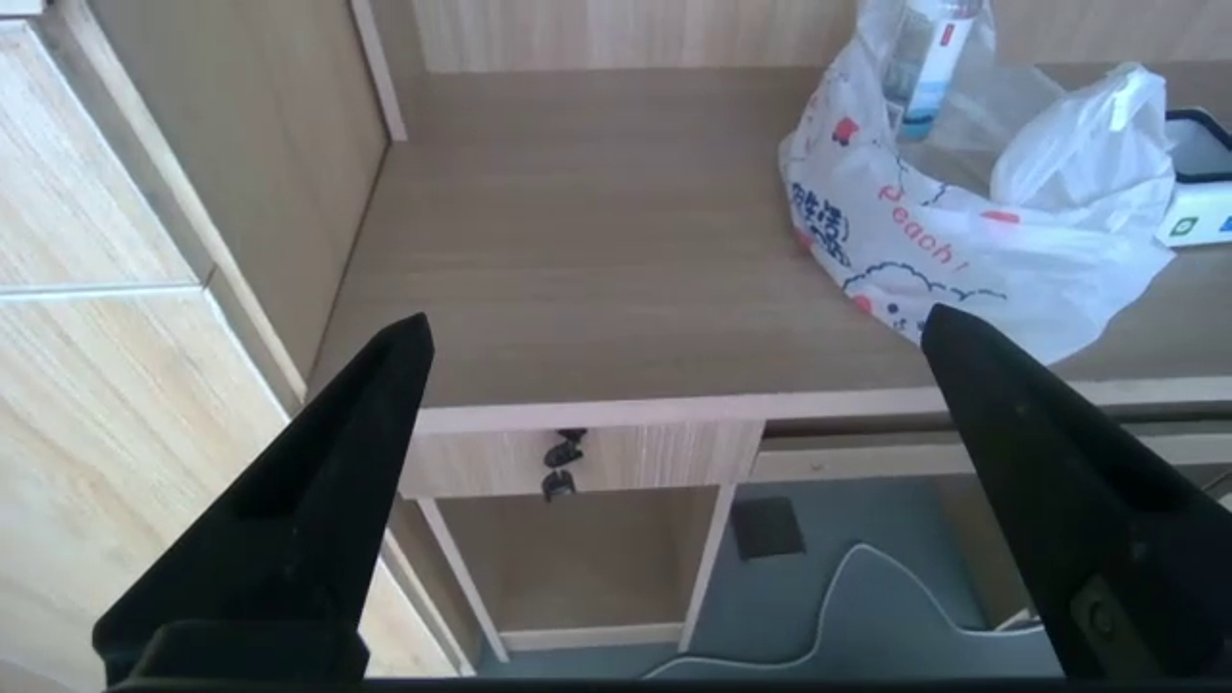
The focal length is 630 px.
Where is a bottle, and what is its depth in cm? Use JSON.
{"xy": [909, 77], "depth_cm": 51.7}
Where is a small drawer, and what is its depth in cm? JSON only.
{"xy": [668, 455], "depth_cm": 51.0}
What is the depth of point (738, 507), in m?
1.148
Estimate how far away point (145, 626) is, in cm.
6.8
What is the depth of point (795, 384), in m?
0.436
